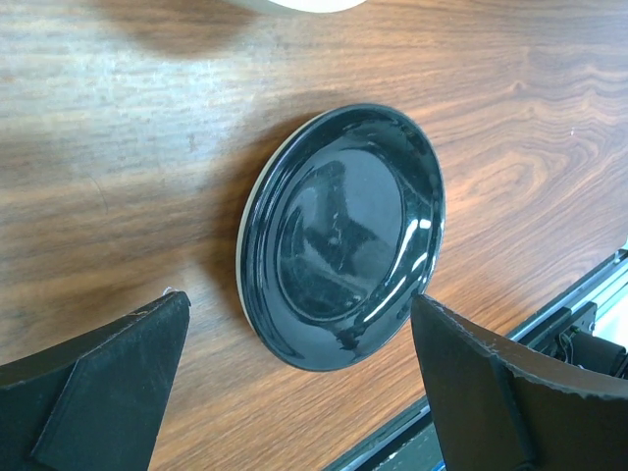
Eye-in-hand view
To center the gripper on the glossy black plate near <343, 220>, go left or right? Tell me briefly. Right, no doubt.
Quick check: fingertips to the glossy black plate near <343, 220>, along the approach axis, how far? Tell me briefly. 72 millimetres.
